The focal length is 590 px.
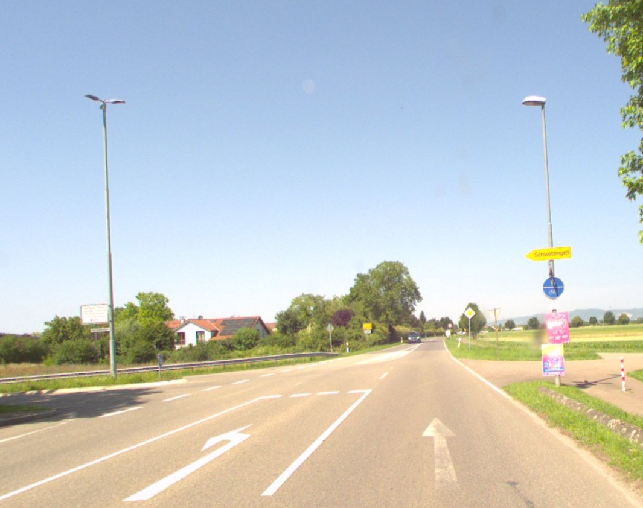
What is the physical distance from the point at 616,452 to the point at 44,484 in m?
6.52

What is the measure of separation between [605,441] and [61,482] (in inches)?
254

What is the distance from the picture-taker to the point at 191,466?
7.15m

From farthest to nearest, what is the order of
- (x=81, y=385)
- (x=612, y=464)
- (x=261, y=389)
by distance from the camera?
1. (x=81, y=385)
2. (x=261, y=389)
3. (x=612, y=464)

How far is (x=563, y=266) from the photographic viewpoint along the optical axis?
15.1 meters

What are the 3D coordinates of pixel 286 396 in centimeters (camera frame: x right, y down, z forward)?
(-80, 377, 1568)

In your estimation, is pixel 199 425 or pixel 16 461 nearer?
pixel 16 461

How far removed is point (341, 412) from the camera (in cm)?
1110

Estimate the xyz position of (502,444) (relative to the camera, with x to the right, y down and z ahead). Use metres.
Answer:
(2.36, 2.41, 7.05)

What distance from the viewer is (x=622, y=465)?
17.7 feet

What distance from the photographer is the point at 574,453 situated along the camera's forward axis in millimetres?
6383

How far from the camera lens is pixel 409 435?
8.08 m

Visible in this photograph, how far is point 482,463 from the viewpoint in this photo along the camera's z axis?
609cm

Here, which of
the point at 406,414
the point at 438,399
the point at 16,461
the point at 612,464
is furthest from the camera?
the point at 438,399

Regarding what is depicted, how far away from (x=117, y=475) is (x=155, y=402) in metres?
11.2

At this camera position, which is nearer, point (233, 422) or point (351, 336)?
point (233, 422)

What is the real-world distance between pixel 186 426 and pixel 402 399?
448cm

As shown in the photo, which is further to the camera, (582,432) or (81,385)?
(81,385)

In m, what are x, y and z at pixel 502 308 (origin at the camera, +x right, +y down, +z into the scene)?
(9.93, 2.89, 30.41)

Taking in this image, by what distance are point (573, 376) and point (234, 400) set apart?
10.9 metres

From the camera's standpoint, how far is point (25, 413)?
1655 centimetres

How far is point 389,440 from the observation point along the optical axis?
784 cm

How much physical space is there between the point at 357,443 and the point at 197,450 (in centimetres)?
223
